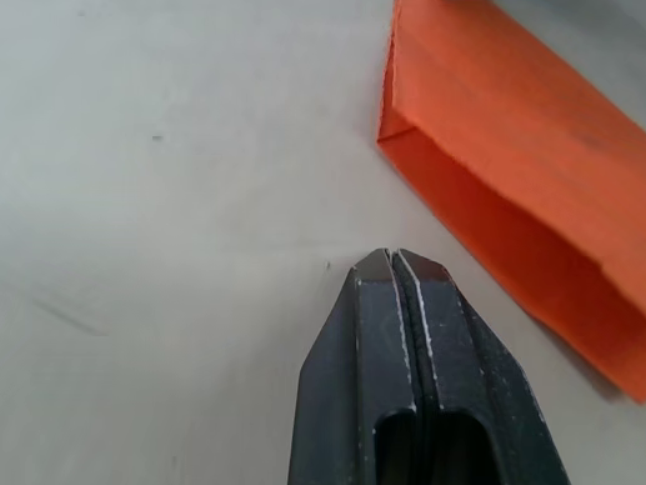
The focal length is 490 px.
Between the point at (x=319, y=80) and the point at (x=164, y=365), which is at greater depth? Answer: point at (x=319, y=80)
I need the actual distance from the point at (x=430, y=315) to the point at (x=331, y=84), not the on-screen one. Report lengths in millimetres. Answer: 84
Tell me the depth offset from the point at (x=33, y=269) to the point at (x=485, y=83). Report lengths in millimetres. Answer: 40
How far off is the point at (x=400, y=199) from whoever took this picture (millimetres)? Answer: 115
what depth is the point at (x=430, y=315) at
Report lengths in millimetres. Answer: 67
